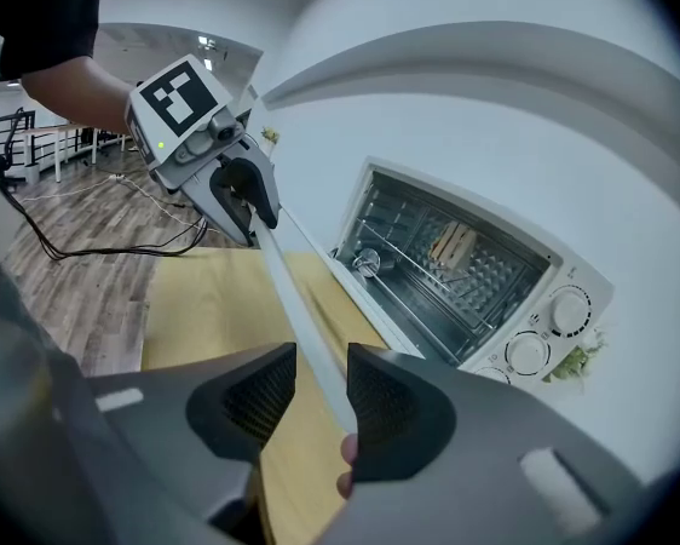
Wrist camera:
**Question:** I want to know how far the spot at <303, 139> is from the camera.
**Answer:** 42.8 inches.

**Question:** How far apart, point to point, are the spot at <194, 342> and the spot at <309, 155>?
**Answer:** 46.9 inches.

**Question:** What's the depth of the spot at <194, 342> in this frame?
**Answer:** 7.0 inches.

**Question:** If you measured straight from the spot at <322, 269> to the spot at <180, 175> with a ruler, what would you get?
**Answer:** 13.5 inches.

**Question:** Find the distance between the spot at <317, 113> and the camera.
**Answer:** 37.1 inches.

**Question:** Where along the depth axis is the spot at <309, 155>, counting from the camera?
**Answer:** 40.4 inches.

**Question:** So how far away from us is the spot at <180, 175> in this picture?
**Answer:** 4.7 inches.

